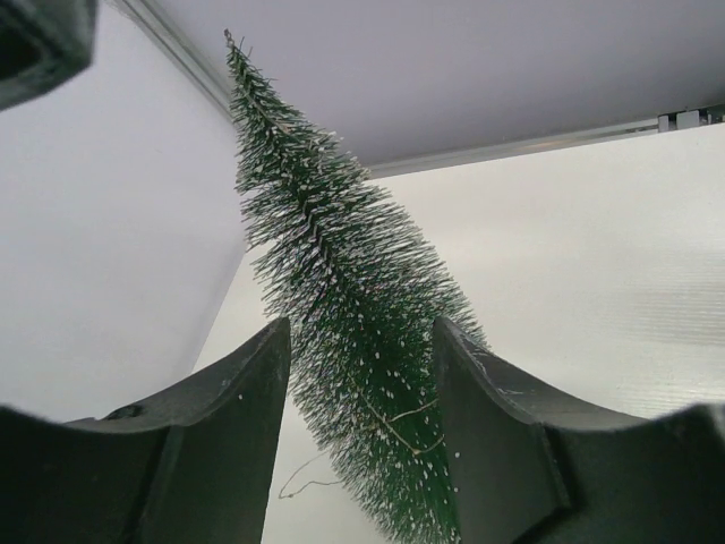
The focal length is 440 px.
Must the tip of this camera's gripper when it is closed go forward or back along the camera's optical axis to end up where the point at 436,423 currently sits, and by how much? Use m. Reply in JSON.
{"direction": "forward", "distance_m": 0.029}

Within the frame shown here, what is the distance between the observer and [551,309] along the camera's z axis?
47.1 cm

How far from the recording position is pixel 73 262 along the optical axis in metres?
0.582

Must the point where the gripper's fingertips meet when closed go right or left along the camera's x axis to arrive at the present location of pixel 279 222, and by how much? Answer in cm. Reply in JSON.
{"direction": "left", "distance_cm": 3.0}

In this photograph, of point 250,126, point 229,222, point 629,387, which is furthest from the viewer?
point 229,222

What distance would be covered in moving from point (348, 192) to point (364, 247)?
0.072 ft

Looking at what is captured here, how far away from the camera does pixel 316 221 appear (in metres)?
0.164

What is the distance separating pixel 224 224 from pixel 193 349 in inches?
8.77

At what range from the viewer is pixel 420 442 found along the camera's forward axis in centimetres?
17.9

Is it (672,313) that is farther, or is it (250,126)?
(672,313)

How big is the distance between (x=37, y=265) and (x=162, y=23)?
1.346ft

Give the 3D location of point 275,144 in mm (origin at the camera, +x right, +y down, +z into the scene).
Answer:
(-32, -47, 158)

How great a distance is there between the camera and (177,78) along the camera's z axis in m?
0.713

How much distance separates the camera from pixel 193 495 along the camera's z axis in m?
0.068

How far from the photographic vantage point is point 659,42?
1.681 ft

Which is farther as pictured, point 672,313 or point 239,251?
point 239,251

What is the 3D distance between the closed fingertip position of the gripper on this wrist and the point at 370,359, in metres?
0.028

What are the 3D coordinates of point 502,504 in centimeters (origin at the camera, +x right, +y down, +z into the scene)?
(2.4, 4.0, 7.7)

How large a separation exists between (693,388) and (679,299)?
0.086 meters

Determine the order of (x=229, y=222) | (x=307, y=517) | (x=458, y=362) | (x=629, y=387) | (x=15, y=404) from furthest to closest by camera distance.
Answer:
(x=229, y=222) > (x=15, y=404) > (x=307, y=517) > (x=629, y=387) > (x=458, y=362)

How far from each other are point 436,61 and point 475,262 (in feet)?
0.965

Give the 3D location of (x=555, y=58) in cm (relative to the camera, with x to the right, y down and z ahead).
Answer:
(24.3, -27.9, 56.4)

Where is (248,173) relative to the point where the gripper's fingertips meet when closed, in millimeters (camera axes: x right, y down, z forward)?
(-41, -55, 13)

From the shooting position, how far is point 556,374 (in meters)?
0.435

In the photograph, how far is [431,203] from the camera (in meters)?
0.640

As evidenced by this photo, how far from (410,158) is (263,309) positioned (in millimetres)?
355

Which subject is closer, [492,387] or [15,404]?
[492,387]
